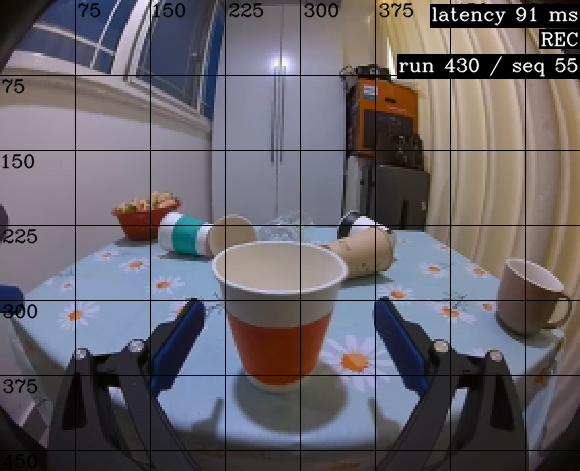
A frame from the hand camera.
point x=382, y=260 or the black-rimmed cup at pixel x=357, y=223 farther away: the black-rimmed cup at pixel x=357, y=223
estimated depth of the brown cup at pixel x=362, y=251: 28cm
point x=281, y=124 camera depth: 148cm
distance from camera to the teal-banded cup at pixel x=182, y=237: 34cm
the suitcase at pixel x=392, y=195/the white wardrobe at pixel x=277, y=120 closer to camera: the suitcase
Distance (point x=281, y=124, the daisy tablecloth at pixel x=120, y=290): 157cm
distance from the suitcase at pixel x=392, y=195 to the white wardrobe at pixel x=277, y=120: 98cm
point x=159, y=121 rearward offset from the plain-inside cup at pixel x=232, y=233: 54cm
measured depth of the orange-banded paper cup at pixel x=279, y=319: 10cm
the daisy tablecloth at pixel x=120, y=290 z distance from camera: 23cm
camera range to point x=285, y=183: 162cm
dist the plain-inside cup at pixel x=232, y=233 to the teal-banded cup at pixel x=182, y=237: 9cm
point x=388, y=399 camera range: 12cm
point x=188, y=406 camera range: 11cm
